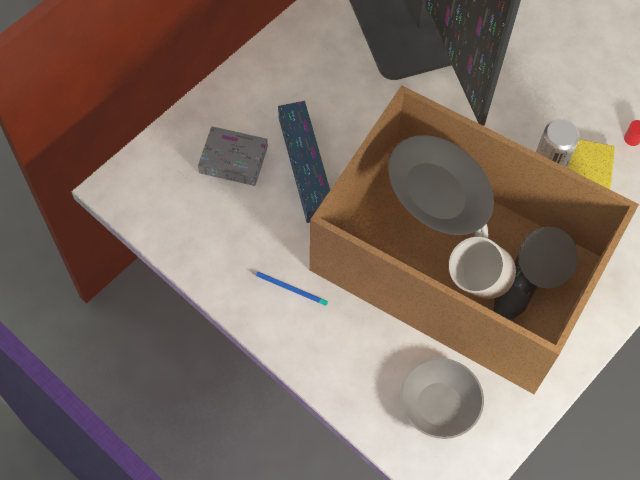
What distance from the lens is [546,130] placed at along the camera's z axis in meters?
1.620

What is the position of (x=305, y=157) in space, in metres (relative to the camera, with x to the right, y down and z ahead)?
(-0.023, -0.129, 1.703)

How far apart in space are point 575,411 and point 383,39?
89.8 cm

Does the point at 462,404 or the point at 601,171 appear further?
the point at 601,171

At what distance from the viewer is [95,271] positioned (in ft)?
7.394

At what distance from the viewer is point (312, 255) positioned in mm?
1606

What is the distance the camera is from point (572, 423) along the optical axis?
2.226 m

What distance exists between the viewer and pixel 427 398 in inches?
61.87

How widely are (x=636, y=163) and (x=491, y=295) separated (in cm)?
37.9

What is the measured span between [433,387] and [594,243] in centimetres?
33.5

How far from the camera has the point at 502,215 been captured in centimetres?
170.4

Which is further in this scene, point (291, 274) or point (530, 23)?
point (530, 23)

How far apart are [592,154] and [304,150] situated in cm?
45.6

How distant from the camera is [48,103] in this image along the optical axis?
5.673 feet

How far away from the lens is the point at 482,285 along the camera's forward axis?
1.605 meters

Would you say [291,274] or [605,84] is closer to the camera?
[291,274]

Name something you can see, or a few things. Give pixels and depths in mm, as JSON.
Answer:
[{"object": "box", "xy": [233, 156], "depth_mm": 1715}]

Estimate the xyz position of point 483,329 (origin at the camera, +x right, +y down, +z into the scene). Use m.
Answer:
(0.223, 0.122, 1.492)
